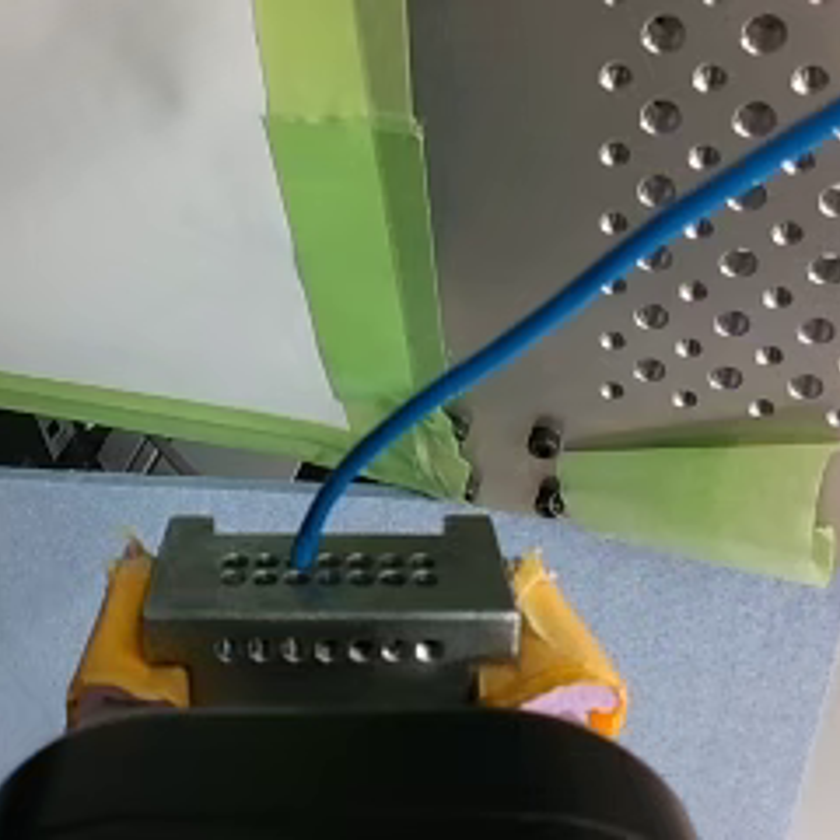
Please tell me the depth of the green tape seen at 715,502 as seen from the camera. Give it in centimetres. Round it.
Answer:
32 centimetres
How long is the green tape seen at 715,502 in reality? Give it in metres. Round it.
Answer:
0.08 metres
